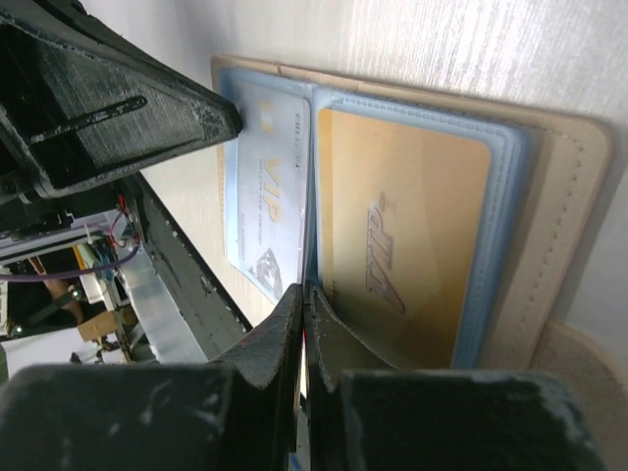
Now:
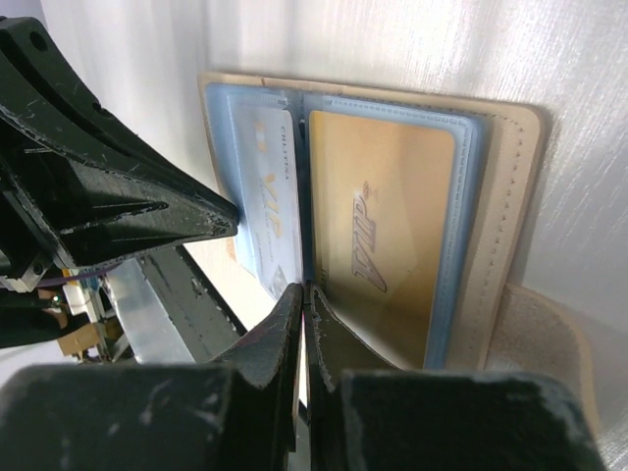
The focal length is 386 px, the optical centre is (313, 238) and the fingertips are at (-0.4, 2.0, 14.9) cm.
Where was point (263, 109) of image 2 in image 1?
[276, 93]
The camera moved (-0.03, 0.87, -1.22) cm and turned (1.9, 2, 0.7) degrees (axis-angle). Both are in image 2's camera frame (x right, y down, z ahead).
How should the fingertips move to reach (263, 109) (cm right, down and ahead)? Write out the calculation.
Match in image 1: (276, 93)
Lens distortion: small
With the camera's turn undone = (276, 93) rotated by (-1.9, -2, -0.7) degrees = (261, 107)
Shift in x = 261 - 263 = -2 px, too small to triangulate
Estimated depth: about 14.1 cm
Right of the camera = (x - centre x) * depth / focal length = (263 - 313) * 14.1 / 386 = -1.8 cm
Down from the camera = (y - centre y) * depth / focal length = (109 - 238) * 14.1 / 386 = -4.7 cm
From the fingertips = (right, down, depth) - fingertips = (-1.8, -4.7, 14.1) - (-0.4, 2.0, 14.9) = (-1.4, -6.7, -0.8) cm
Between the fingers? no
